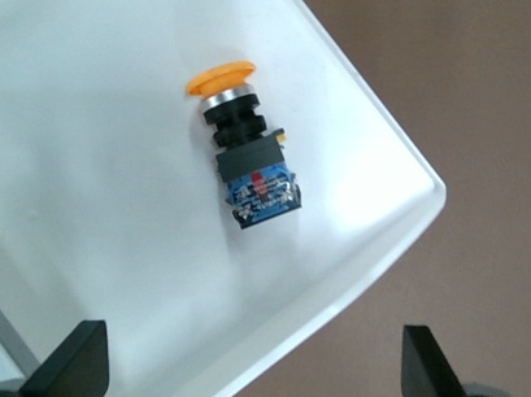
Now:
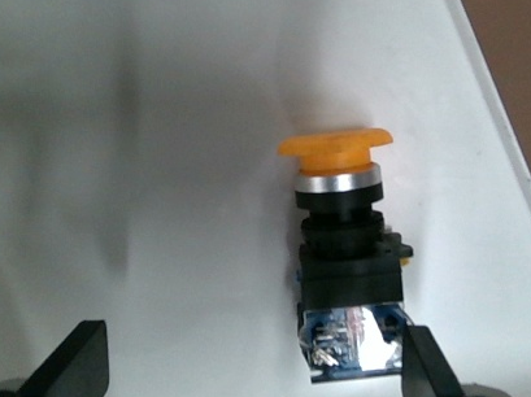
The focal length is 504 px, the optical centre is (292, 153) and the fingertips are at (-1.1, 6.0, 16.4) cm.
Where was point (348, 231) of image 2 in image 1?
[240, 126]
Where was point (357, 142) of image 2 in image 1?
[231, 70]
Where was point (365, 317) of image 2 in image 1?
[264, 177]
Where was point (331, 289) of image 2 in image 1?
[238, 164]
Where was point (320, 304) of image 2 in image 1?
[232, 176]
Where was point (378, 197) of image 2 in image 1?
[255, 103]
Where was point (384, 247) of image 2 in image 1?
[267, 133]
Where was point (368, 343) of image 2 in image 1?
[270, 193]
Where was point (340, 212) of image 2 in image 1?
[231, 115]
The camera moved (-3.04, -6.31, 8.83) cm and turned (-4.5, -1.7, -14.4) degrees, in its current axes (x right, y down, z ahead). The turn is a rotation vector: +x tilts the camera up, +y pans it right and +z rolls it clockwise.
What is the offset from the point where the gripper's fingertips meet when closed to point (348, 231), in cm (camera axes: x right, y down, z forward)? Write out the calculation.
Match in image 1: (240, 126)
Lens distortion: small
With the camera's turn undone = (240, 126) rotated by (4.5, 1.7, 14.4) degrees = (268, 76)
Shift in y = 76 - 231 = -155 px
Pixels from centre = 76 - 153 = -77 px
Depth = (focal length * move down - pixels from centre * move ahead) / shift = (504 * (-6.31) - (-77) * 8.83) / (-155) = (-3180.24 - (-679.91)) / (-155) = -2500.33 / (-155) = 16.1 cm
Right of the camera = (x - centre x) * depth / focal length = (348 - 292) * 16.1 / 504 = 1.8 cm
Down from the camera = (y - centre y) * depth / focal length = (231 - 153) * 16.1 / 504 = 2.5 cm
From the fingertips = (right, down, depth) - fingertips = (1.8, 2.5, 16.1) - (-1.1, 6.0, 16.4) = (2.9, -3.5, -0.3) cm
If I closed now, would that point be between the fingertips? no
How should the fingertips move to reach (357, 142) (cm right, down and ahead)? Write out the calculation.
Match in image 1: (231, 70)
Lens distortion: small
With the camera's turn undone = (231, 70) rotated by (4.5, 1.7, 14.4) degrees = (273, 18)
Shift in y = 18 - 142 = -124 px
Pixels from centre = 18 - 153 = -135 px
Depth = (focal length * move down - pixels from centre * move ahead) / shift = (504 * (-6.31) - (-135) * 8.83) / (-124) = (-3180.24 - (-1192.05)) / (-124) = -1988.19 / (-124) = 16.0 cm
Right of the camera = (x - centre x) * depth / focal length = (357 - 292) * 16.0 / 504 = 2.1 cm
Down from the camera = (y - centre y) * depth / focal length = (142 - 153) * 16.0 / 504 = -0.3 cm
From the fingertips = (right, down, depth) - fingertips = (2.1, -0.3, 16.0) - (-1.1, 6.0, 16.4) = (3.2, -6.3, -0.4) cm
If I closed now, would that point be between the fingertips? no
